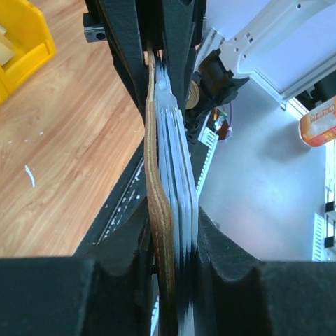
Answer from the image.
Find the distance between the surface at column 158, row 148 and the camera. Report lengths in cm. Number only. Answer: 11.1
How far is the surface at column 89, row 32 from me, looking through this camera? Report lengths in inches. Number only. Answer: 7.6
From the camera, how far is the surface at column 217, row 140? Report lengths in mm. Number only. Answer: 675
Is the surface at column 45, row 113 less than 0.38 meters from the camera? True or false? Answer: false
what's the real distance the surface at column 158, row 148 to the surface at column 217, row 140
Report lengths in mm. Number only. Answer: 578
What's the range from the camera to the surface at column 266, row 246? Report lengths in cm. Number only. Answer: 62.8
